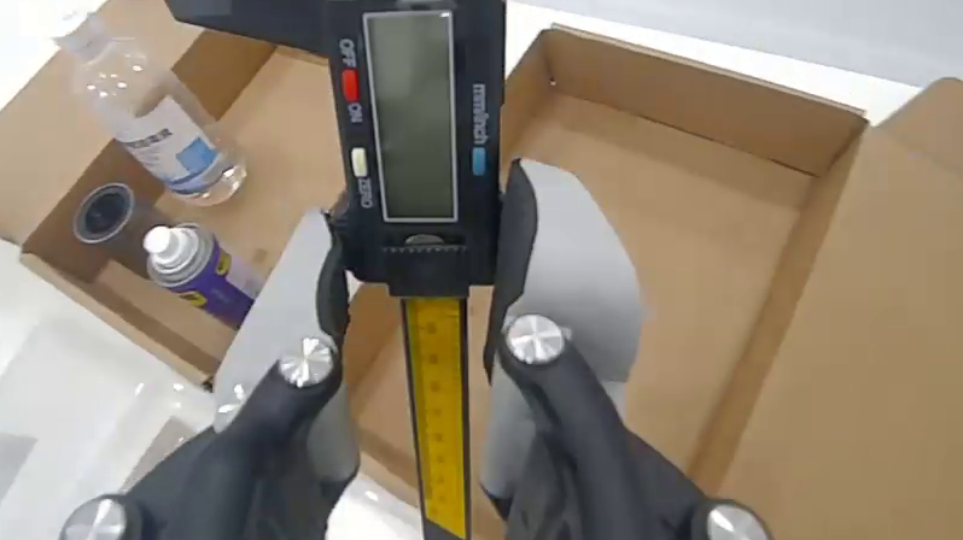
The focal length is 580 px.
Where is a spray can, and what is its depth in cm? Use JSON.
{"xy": [186, 259], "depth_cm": 34.6}
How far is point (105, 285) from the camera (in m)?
0.47
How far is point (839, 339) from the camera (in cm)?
28.1
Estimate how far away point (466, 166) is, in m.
0.11
